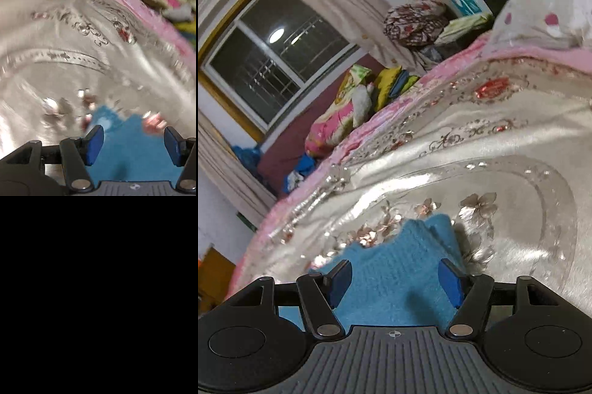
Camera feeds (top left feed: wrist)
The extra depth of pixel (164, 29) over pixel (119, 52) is 41 cm.
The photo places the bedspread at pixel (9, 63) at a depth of 23 cm.
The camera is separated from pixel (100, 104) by 30 cm.
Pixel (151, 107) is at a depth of 38 cm.
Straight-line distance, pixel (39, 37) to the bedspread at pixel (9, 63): 8 cm.
